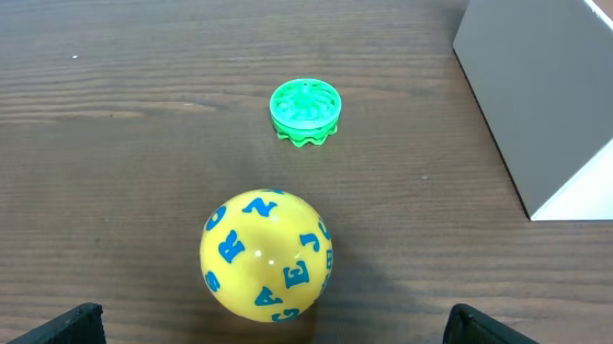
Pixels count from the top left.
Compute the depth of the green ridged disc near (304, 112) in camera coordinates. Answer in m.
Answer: 0.256 metres
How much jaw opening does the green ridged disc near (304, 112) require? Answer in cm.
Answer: 4.9 centimetres
